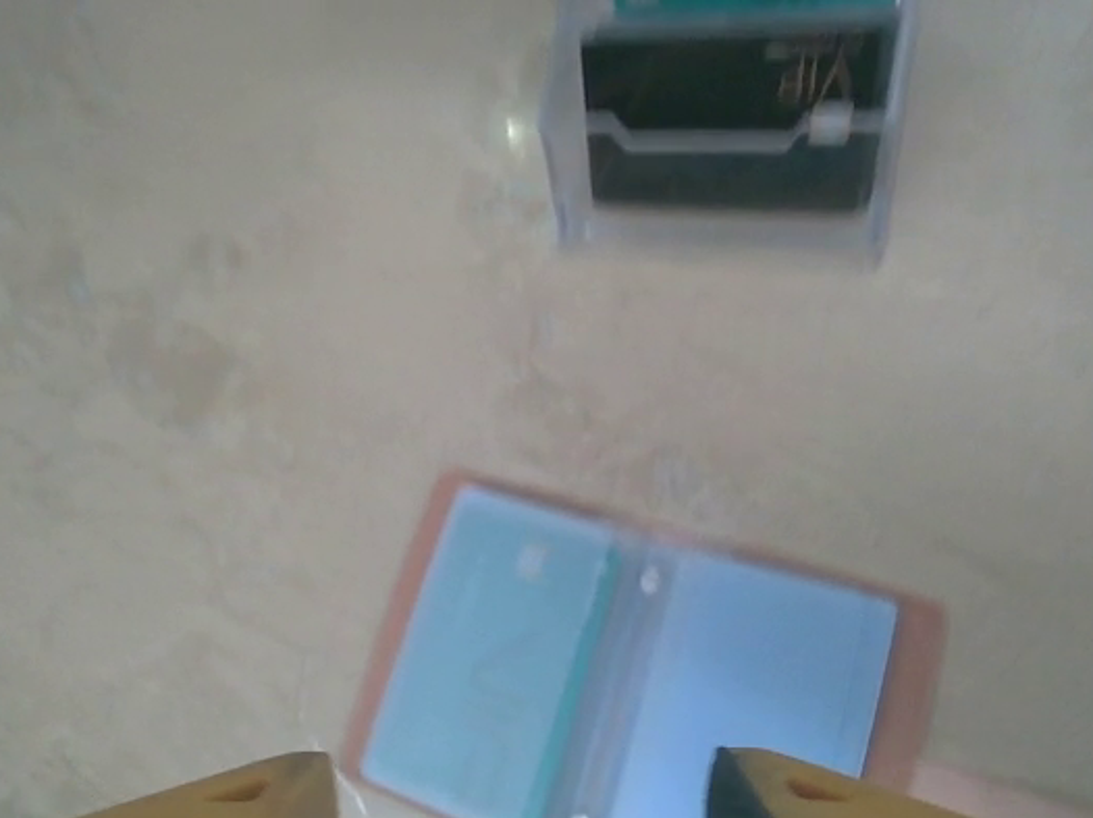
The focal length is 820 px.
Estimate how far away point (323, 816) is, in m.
0.089
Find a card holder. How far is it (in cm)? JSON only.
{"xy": [778, 684], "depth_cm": 22.8}
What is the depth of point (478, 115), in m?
0.321
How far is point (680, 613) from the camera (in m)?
0.241
